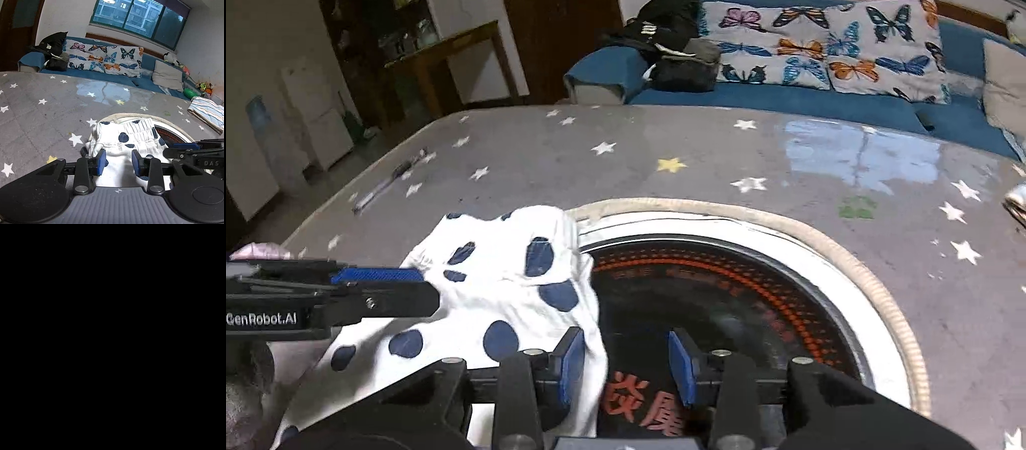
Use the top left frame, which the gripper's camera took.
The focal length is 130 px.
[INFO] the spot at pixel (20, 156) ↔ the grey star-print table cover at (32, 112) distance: 0.11m
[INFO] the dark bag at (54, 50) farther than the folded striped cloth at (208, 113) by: 0.77m
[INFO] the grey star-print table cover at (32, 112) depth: 0.24m
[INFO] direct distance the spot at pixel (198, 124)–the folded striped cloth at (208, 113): 0.11m
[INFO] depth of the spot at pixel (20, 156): 0.15m
